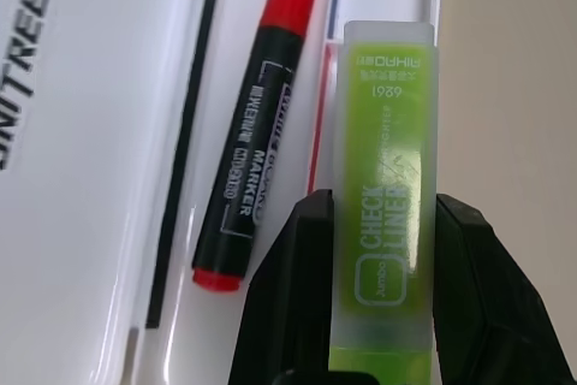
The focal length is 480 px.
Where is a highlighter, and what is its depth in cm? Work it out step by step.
Pixel: (386, 183)
Edge pixels: (336, 206), (434, 208)
Span in the image = sqrt((434 - 336)^2 + (208 - 206)^2) = 98 px
Real span ≈ 2.2 cm
Distance from the camera = focal length * real span / span in the image = 480 * 2.2 / 98 = 10.8 cm
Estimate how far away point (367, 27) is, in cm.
10.9
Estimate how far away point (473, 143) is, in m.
0.170
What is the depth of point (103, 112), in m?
0.152
